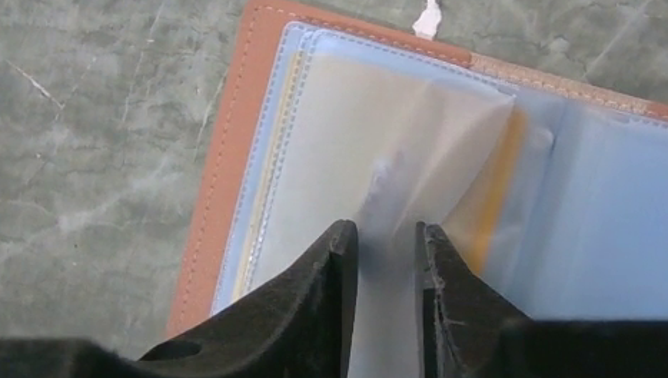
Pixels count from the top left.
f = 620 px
Say the depth of the point at x=29, y=232.
=> 19.1cm
How far does the camera sit from the point at x=447, y=125?
=> 14.9cm
If you stretched a string from the point at x=447, y=125 straight to the point at x=608, y=231, how long would it be?
=> 4.6cm
What distance separates the point at x=637, y=261 from the camera?
=> 13.9cm
So how far away from us is the point at x=508, y=142 in this picture?
=> 14.7cm
What distance is the point at x=489, y=123 from the camera at?
=> 14.7cm
